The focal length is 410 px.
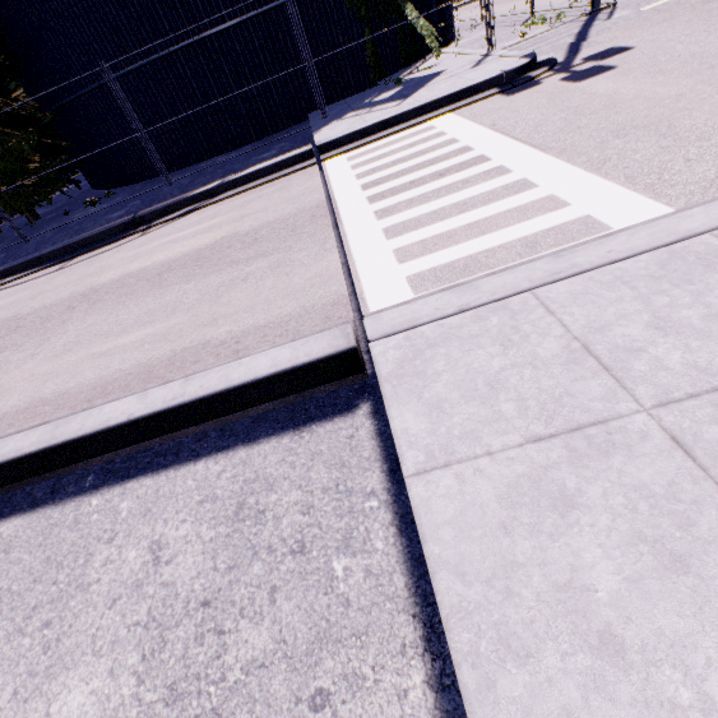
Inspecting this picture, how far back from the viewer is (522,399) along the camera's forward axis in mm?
2362

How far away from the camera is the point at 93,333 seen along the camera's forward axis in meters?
5.65

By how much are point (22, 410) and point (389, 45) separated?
15.1m

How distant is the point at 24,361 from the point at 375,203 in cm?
559

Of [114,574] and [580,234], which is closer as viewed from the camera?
[114,574]

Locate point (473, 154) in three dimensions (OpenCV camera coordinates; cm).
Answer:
(176, -316, 643)

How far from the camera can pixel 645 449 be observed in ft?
6.42

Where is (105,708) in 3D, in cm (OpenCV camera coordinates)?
(-139, 191, 215)

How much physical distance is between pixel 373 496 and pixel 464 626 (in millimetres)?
1131

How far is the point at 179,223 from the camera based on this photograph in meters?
8.84

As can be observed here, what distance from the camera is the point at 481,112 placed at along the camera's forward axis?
318 inches

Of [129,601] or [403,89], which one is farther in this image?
[403,89]

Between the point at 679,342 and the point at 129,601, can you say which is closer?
the point at 679,342

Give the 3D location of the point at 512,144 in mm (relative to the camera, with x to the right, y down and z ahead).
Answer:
(2277, -3213, 6258)

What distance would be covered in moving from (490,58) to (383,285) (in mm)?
9948

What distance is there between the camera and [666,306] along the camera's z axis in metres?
2.58

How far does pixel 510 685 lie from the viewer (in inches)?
57.3

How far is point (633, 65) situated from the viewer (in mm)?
7379

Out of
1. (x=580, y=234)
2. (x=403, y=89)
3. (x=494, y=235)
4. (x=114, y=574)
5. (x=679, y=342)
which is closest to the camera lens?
(x=679, y=342)

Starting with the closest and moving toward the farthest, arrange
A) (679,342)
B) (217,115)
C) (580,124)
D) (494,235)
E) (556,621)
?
(556,621), (679,342), (494,235), (580,124), (217,115)

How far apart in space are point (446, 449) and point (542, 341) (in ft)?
3.30

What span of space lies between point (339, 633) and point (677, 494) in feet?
5.66

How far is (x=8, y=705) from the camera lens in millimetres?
2305
